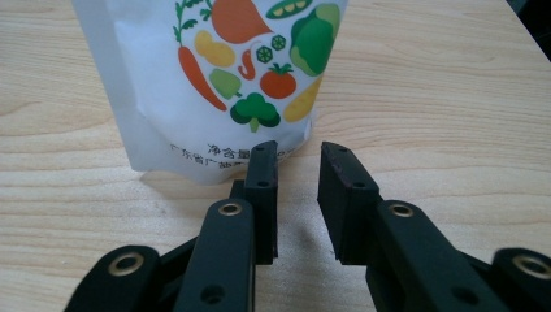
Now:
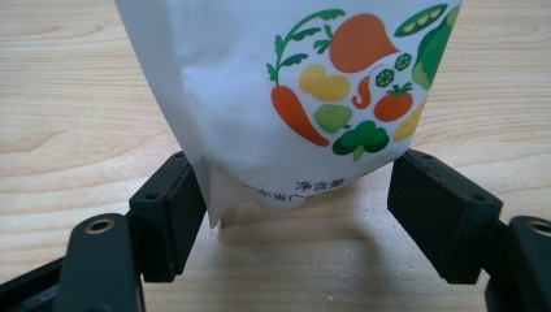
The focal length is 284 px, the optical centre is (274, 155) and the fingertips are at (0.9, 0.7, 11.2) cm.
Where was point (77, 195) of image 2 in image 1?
[39, 159]
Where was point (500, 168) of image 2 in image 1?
[432, 175]
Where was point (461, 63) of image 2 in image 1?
[418, 80]
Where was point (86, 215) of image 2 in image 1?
[44, 177]
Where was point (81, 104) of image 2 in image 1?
[59, 80]
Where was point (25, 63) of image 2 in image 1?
[15, 37]
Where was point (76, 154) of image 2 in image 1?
[46, 122]
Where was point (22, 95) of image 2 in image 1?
[6, 66]
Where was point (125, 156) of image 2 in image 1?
[91, 129]
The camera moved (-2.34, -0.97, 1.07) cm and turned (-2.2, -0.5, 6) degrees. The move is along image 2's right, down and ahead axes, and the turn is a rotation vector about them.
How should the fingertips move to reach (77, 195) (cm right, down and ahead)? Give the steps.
Same point in image 1: (39, 159)
Lens distortion: small
Without the rotation = (39, 159) rotated by (2.2, 0.5, -6) degrees = (45, 172)
Parallax in x = 45 - 77 = -32 px
Pixels from centre = 45 - 274 = -229 px
Depth = (focal length * move right - pixels from centre * move ahead) / parallax = (284 * (-2.34) - (-229) * 1.07) / (-32) = (-664.56 - (-245.03)) / (-32) = -419.53 / (-32) = 13.1 cm
Right of the camera = (x - centre x) * depth / focal length = (77 - 274) * 13.1 / 284 = -9.1 cm
Down from the camera = (y - centre y) * depth / focal length = (195 - 155) * 13.1 / 284 = 1.8 cm
From the fingertips = (right, down, depth) - fingertips = (-9.1, 1.8, 13.1) - (0.9, 0.7, 11.2) = (-10.0, 1.1, 1.9) cm
Between the fingers? no
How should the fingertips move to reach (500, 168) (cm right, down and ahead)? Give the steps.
Same point in image 1: (432, 175)
Lens distortion: small
Without the rotation = (432, 175) rotated by (2.2, 0.5, -6) degrees = (436, 147)
Parallax in x = 436 - 500 = -64 px
Pixels from centre = 436 - 274 = 162 px
Depth = (focal length * move right - pixels from centre * move ahead) / parallax = (284 * (-2.34) - 162 * 1.07) / (-64) = (-664.56 - 173.34) / (-64) = -837.9 / (-64) = 13.1 cm
Right of the camera: about 10.6 cm
Down from the camera: about 0.6 cm
From the fingertips = (right, down, depth) - fingertips = (10.6, 0.6, 13.1) - (0.9, 0.7, 11.2) = (9.7, -0.1, 1.9) cm
Between the fingers? no
